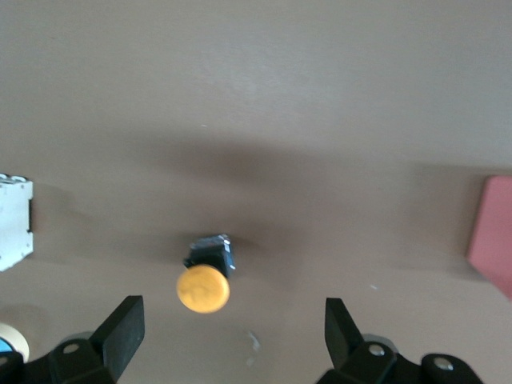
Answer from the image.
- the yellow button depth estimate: 23.3 centimetres
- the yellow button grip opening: 4.0 centimetres
